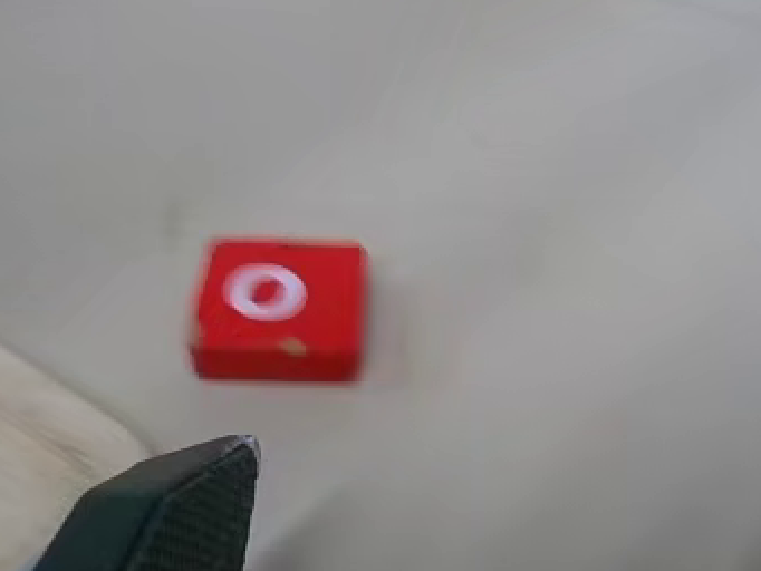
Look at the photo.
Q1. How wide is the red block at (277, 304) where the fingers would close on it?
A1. 3 cm

